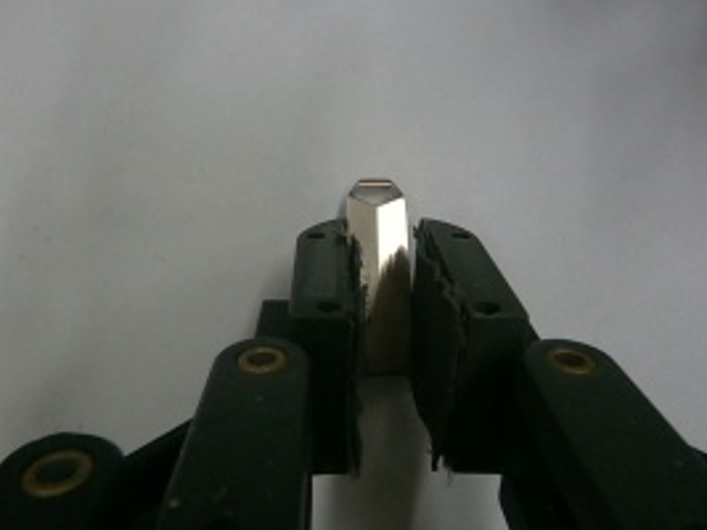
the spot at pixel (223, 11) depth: 13.2 cm
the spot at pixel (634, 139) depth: 12.5 cm
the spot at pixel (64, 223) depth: 11.5 cm
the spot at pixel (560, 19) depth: 13.4 cm
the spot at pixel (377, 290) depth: 9.5 cm
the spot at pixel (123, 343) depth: 10.9 cm
